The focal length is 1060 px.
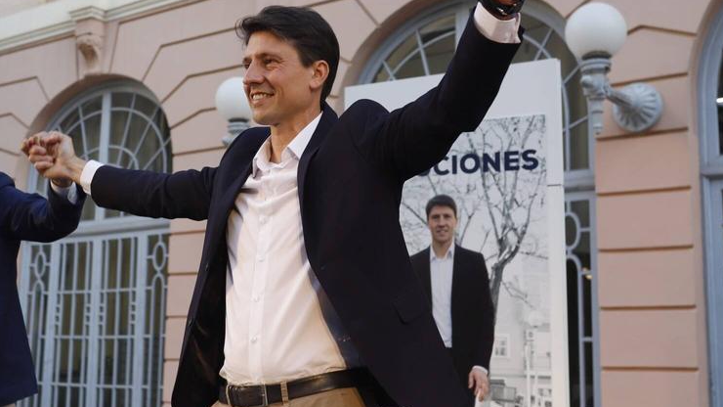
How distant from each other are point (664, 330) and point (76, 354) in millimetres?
5402

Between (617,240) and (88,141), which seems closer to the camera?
(617,240)

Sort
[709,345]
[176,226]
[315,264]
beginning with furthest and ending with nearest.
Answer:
[176,226]
[709,345]
[315,264]

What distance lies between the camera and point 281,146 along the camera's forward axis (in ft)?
8.13

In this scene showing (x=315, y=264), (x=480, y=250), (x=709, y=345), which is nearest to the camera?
(x=315, y=264)

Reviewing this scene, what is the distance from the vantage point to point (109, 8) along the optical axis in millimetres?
9494

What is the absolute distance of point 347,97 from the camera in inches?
227

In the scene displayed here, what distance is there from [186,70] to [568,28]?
397 centimetres

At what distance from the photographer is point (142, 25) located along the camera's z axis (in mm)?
9317

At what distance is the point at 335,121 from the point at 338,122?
0.07 meters

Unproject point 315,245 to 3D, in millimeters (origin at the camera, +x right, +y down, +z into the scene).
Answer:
(-98, 88, 2246)

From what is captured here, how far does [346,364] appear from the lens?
7.40 feet

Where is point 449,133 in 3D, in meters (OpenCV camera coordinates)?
(0.17, -0.14, 2.07)

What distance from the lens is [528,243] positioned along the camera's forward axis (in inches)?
193

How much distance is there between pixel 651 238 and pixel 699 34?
1.24 meters

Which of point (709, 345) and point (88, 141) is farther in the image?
point (88, 141)

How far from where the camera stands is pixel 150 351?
894cm

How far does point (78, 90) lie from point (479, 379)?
6103 millimetres

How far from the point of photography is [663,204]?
6.36m

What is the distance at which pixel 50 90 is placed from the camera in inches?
389

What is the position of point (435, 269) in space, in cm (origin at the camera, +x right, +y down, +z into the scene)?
(35, 32, 518)

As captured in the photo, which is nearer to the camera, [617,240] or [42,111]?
[617,240]

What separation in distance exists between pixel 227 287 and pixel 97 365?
7.23m
